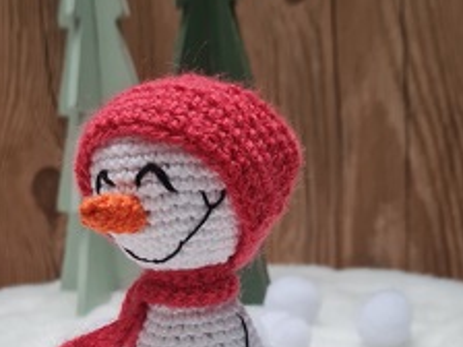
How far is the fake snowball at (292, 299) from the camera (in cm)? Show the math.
Edge pixels: (268, 287), (320, 305)
Actual size ≈ 3.7 cm
Size in the image = √((320 - 268)² + (305 - 287)²) = 55 px
Focal length ≈ 720 px
Distance = focal length · actual size / size in the image = 720 · 3.7 / 55 = 48.4 cm
